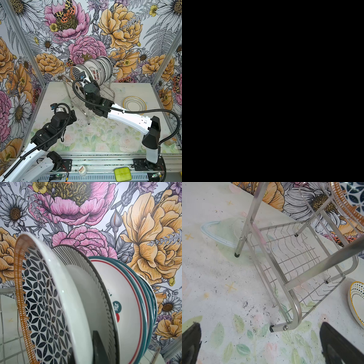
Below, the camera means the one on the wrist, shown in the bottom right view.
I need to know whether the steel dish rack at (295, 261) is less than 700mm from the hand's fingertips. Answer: yes
